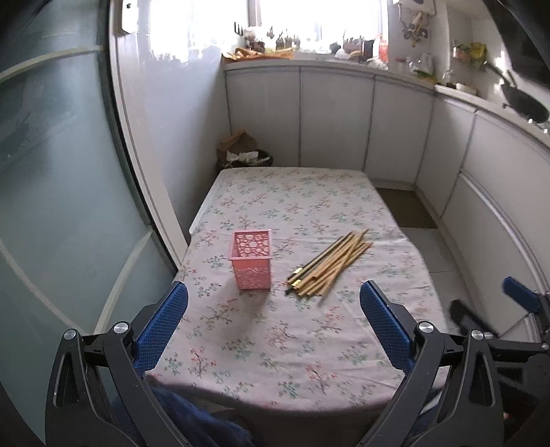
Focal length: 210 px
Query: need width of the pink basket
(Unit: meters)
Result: roughly 0.070 meters
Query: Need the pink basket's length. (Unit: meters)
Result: My estimate is 0.119 meters.
